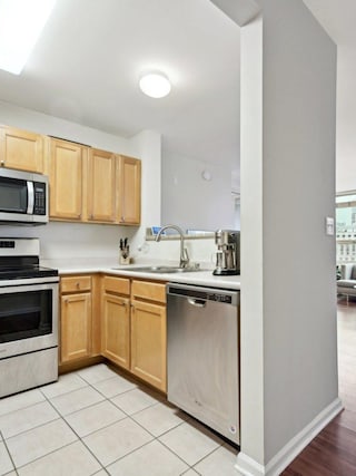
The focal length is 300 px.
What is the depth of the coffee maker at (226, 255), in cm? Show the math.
Opposite edges: (227, 229), (226, 275)
Physical span ≈ 31.2 cm
Span in pixels = sqrt((227 - 226)^2 + (275 - 229)^2) = 46 px
Distance = focal length * physical span / span in pixels = 300 * 31.2 / 46 = 203.5 cm
